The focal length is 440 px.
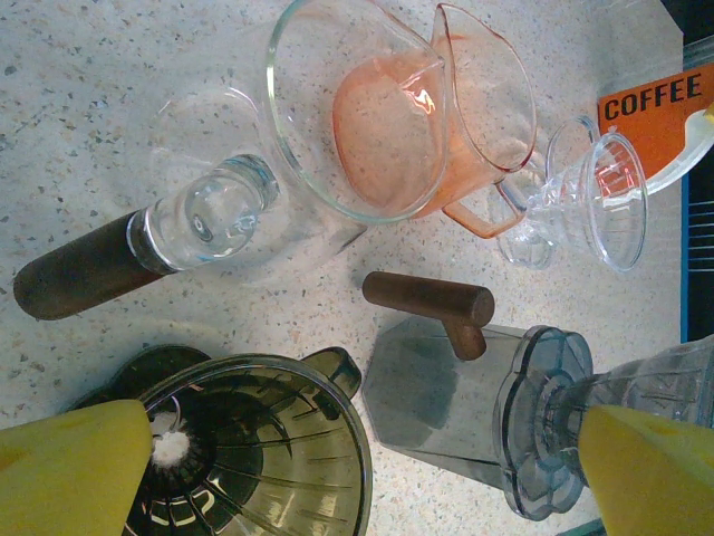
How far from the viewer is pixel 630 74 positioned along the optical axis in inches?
22.13

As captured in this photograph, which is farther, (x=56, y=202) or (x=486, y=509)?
(x=486, y=509)

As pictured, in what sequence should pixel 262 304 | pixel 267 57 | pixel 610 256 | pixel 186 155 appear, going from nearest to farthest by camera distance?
pixel 267 57 → pixel 186 155 → pixel 262 304 → pixel 610 256

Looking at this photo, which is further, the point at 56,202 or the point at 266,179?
the point at 56,202

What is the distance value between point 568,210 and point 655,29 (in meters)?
0.52

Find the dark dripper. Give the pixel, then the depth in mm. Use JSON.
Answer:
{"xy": [258, 459], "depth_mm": 190}

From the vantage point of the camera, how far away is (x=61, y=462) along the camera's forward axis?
0.07m

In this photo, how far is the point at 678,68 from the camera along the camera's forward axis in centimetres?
68.3

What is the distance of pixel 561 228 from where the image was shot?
327 millimetres

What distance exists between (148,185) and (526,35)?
1.233ft

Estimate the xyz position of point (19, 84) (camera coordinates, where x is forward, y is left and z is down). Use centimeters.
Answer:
(17.2, 13.5, -7.3)

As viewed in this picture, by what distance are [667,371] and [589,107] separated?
415 mm

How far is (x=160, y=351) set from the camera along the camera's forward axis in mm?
191

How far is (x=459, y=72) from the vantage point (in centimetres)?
22.0

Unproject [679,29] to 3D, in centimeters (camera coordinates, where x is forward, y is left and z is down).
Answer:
(69.4, -52.1, -38.3)

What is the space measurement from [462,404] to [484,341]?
3.4 cm

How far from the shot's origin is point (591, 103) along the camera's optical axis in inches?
19.17

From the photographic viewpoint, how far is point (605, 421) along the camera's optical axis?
8.4cm
